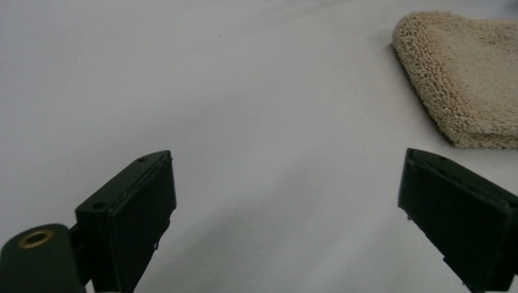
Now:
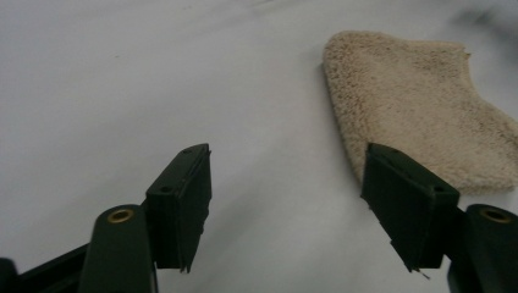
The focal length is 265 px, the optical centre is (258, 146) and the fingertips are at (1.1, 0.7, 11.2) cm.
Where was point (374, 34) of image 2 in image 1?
[443, 13]
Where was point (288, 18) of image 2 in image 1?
[353, 9]
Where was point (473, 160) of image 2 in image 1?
out of view
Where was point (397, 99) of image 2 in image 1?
[471, 64]
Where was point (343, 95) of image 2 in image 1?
[422, 63]
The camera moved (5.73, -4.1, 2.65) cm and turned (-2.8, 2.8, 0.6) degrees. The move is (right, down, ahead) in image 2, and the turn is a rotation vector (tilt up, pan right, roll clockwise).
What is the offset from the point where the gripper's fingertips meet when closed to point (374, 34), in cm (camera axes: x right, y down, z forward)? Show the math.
Same point in image 1: (443, 13)
Lens distortion: small
Corrected for the turn = (443, 13) rotated by (2.8, -2.8, -0.6) degrees = (427, -1)
Disparity in x = 427 - 374 = 53 px
Pixels from centre = 427 - 258 = 169 px
Depth = (focal length · move right - pixels from centre · move ahead) / disparity = (265 · 5.73 - 169 · 2.65) / 53 = (1518.45 - 447.85) / 53 = 1070.6 / 53 = 20.2 cm
Right of the camera = (x - centre x) · depth / focal length = (374 - 258) · 20.2 / 265 = 8.8 cm
Down from the camera = (y - centre y) · depth / focal length = (34 - 146) · 20.2 / 265 = -8.5 cm
Offset = (right, down, depth) - fingertips = (8.8, -8.5, 20.2) - (1.1, 0.7, 11.2) = (7.7, -9.2, 9.0) cm
Between the fingers? no
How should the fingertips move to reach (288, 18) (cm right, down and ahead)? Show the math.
Same point in image 1: (353, 9)
Lens distortion: small
Corrected for the turn = (353, 9) rotated by (2.8, -2.8, -0.6) degrees = (339, -6)
Disparity in x = 339 - 288 = 51 px
Pixels from centre = 339 - 258 = 81 px
Depth = (focal length · move right - pixels from centre · move ahead) / disparity = (265 · 5.73 - 81 · 2.65) / 51 = (1518.45 - 214.65) / 51 = 1303.8 / 51 = 25.6 cm
Right of the camera = (x - centre x) · depth / focal length = (288 - 258) · 25.6 / 265 = 2.9 cm
Down from the camera = (y - centre y) · depth / focal length = (18 - 146) · 25.6 / 265 = -12.4 cm
Offset = (right, down, depth) - fingertips = (2.9, -12.4, 25.6) - (1.1, 0.7, 11.2) = (1.8, -13.1, 14.4) cm
Between the fingers? no
